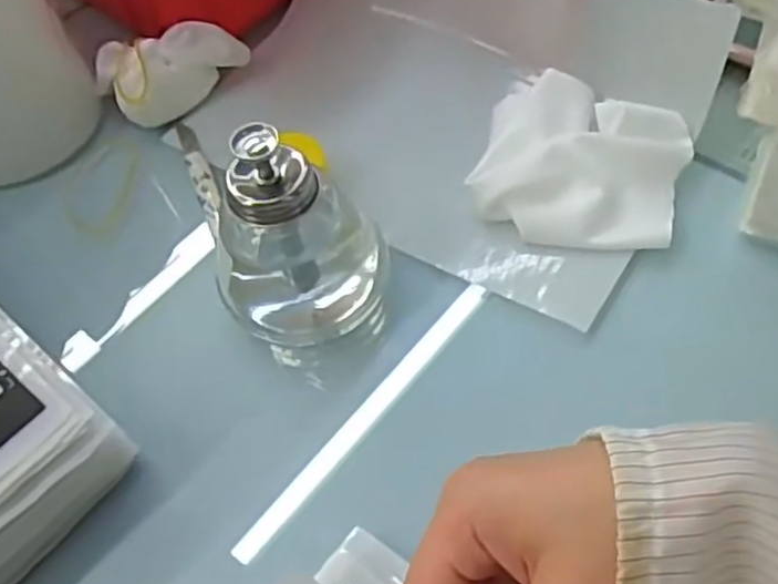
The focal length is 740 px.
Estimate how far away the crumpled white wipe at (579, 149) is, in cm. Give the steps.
Endpoints: (471, 172), (670, 242)
Actual span ~ 11.2 cm
Apparent span = sqrt((670 - 471)**2 + (242 - 172)**2) = 211 px
Depth = focal length * actual span / apparent span = 740 * 11.2 / 211 = 39.3 cm
